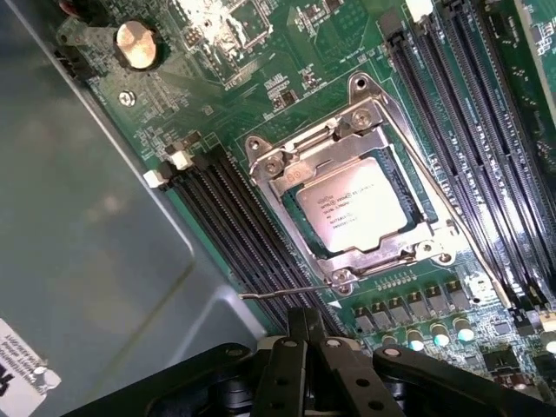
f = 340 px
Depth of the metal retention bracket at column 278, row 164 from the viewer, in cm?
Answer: The depth is 16.3 cm.
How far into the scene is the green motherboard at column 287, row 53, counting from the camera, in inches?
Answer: Roughly 5.8 in.
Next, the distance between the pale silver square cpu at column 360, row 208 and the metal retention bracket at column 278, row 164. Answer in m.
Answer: I get 0.044 m.
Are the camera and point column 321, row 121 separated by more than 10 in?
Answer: No
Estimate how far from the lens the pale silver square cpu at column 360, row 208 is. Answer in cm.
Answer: Looks like 16.2 cm.
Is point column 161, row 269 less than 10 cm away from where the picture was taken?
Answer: No
